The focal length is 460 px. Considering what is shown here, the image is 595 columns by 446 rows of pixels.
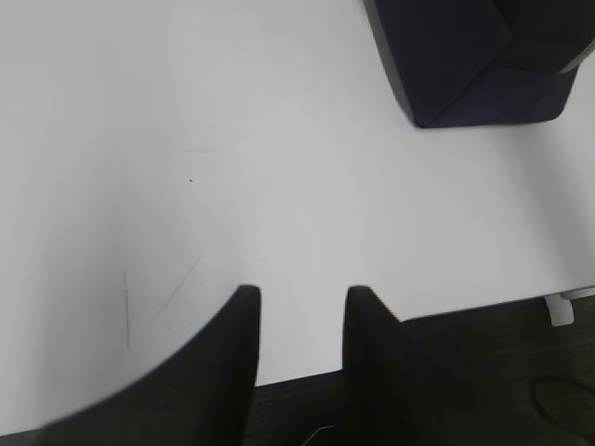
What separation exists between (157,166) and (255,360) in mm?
280

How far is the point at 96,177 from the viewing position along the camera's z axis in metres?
0.353

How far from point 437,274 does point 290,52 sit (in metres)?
0.236

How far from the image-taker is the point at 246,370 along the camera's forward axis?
9.6 centimetres

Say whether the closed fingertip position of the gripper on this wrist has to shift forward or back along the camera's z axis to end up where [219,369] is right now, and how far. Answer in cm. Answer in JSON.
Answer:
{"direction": "back", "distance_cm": 4.5}

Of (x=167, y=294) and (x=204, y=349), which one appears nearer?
(x=204, y=349)

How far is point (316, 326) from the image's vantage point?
32.5 centimetres

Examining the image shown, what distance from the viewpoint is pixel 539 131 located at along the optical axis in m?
0.415

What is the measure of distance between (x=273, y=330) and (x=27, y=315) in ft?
0.540

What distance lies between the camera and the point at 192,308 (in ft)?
1.052

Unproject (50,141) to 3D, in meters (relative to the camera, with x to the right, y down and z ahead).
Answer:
(-0.193, -0.052, 0.360)

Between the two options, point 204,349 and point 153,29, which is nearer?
point 204,349

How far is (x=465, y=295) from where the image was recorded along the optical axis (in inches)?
13.61

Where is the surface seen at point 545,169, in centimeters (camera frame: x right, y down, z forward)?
(21.4, -3.3, 39.8)

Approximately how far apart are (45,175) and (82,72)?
0.098 meters

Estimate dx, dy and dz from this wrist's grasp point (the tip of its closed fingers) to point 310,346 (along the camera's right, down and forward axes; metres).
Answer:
(0.007, 0.065, 0.199)

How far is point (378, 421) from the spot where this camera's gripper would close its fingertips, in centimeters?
4.0

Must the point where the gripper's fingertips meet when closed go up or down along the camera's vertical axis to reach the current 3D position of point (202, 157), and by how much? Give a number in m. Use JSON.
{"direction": "up", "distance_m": 0.073}

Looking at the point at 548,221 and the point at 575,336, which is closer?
the point at 548,221

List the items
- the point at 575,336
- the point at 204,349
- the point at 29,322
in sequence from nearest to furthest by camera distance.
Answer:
the point at 204,349, the point at 29,322, the point at 575,336

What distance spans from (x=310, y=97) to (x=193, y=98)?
101 millimetres

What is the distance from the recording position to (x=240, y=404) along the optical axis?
3.50 inches

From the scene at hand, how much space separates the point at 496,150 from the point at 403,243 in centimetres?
12.9

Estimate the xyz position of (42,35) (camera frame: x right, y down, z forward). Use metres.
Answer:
(-0.222, -0.149, 0.400)

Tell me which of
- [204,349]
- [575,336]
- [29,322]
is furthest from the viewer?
[575,336]

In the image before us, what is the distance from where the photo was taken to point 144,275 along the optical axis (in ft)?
1.070

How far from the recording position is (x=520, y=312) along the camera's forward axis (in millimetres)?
1157
